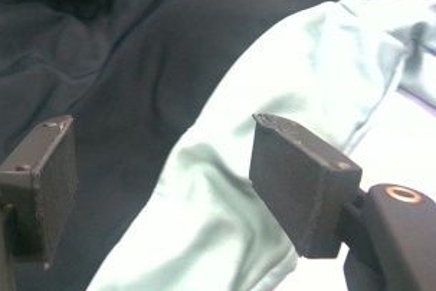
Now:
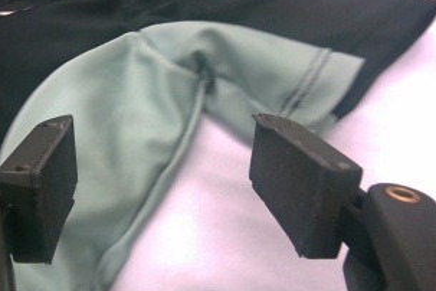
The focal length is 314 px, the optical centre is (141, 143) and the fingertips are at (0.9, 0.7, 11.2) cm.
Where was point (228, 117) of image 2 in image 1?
[427, 93]
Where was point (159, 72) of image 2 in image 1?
[365, 41]
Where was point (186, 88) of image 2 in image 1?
[391, 59]
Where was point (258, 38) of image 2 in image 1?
out of view
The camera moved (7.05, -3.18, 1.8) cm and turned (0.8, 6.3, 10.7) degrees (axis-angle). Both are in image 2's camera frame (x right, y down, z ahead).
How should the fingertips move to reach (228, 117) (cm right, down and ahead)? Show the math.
Same point in image 1: (427, 93)
Lens distortion: small
Corrected for the turn = (427, 93) rotated by (-0.8, -6.3, -10.7) degrees = (357, 57)
Parallax in x = 357 − 228 = 129 px
Pixels from centre = 357 − 141 = 216 px
Depth = (focal length × move right − pixels from centre × move ahead) / parallax = (314 × 7.05 − 216 × 1.8) / 129 = (2213.7 − 388.8) / 129 = 1824.9 / 129 = 14.1 cm
Right of the camera = (x − centre x) × depth / focal length = (228 − 141) × 14.1 / 314 = 3.9 cm
Down from the camera = (y − centre y) × depth / focal length = (117 − 143) × 14.1 / 314 = -1.2 cm
Offset = (right, down, depth) − fingertips = (3.9, -1.2, 14.1) − (0.9, 0.7, 11.2) = (3.0, -1.9, 2.9) cm
Between the fingers? no
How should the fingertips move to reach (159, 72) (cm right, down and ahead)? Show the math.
Same point in image 1: (365, 41)
Lens distortion: small
Corrected for the turn = (365, 41) rotated by (-0.8, -6.3, -10.7) degrees = (296, 18)
Parallax in x = 296 − 159 = 137 px
Pixels from centre = 296 − 141 = 155 px
Depth = (focal length × move right − pixels from centre × move ahead) / parallax = (314 × 7.05 − 155 × 1.8) / 137 = (2213.7 − 279) / 137 = 1934.7 / 137 = 14.1 cm
Right of the camera = (x − centre x) × depth / focal length = (159 − 141) × 14.1 / 314 = 0.8 cm
Down from the camera = (y − centre y) × depth / focal length = (72 − 143) × 14.1 / 314 = -3.2 cm
Offset = (right, down, depth) − fingertips = (0.8, -3.2, 14.1) − (0.9, 0.7, 11.2) = (-0.1, -3.9, 2.9) cm
Between the fingers? no
